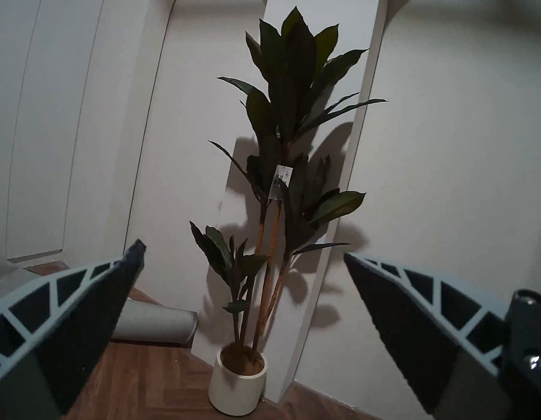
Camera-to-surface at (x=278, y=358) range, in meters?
1.32
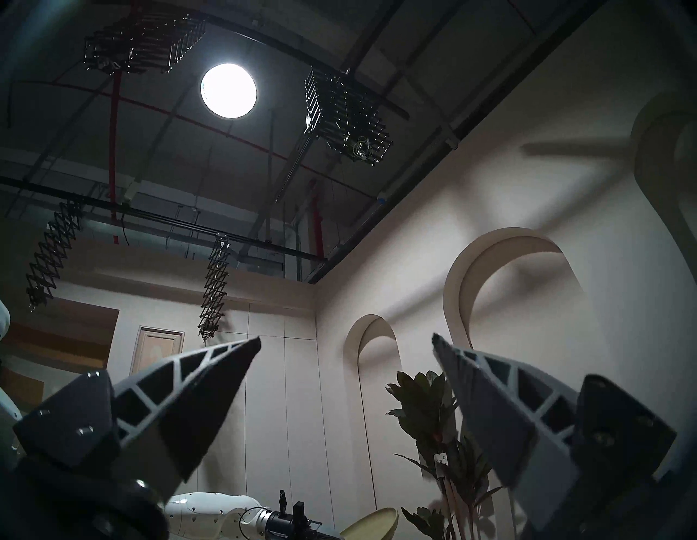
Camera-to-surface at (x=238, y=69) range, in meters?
1.69
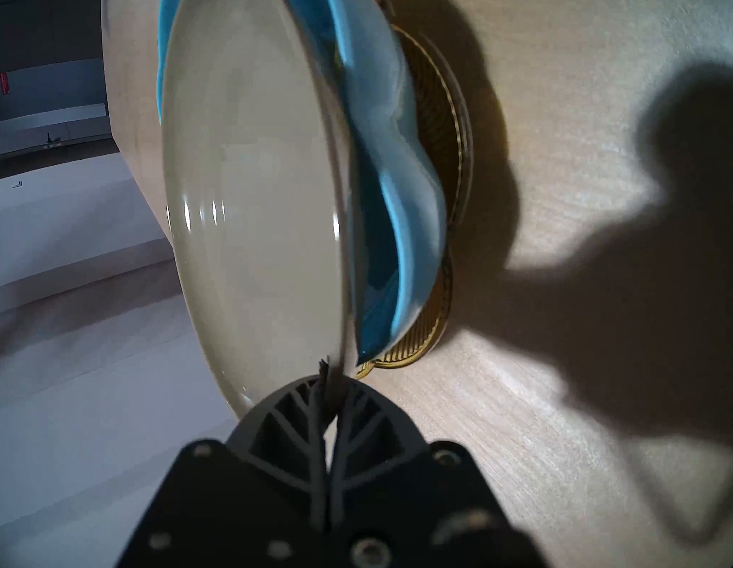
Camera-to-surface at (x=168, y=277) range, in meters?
2.04
